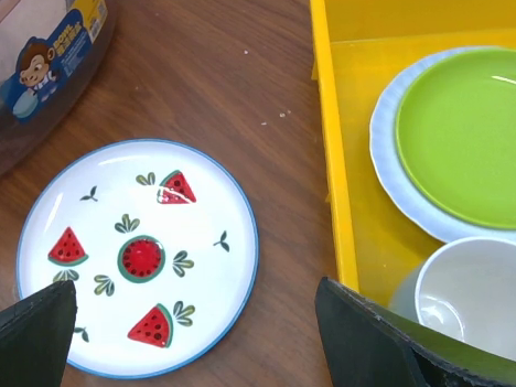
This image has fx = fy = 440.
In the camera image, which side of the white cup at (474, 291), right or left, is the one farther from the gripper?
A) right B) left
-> A) right
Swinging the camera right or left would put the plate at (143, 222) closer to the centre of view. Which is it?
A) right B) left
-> B) left
